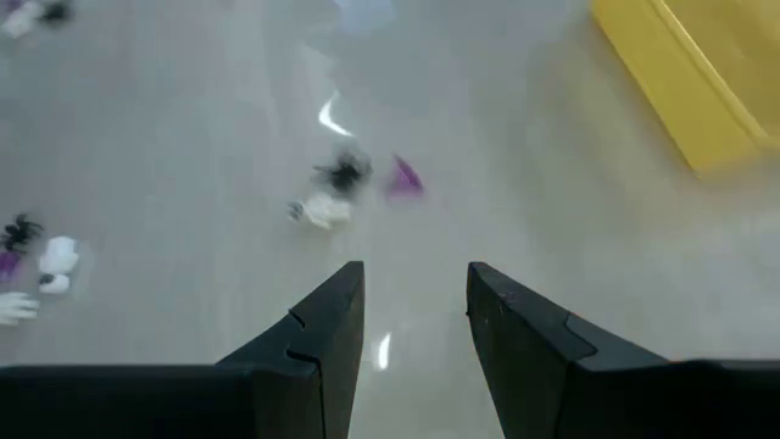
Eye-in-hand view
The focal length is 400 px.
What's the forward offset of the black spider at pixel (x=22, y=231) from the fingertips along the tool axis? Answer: 14.6 cm from the fingertips.
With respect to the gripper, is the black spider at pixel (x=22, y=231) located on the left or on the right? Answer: From what I can see, left.
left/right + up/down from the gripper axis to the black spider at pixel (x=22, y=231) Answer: Go 25.4 cm left and 4.4 cm down.
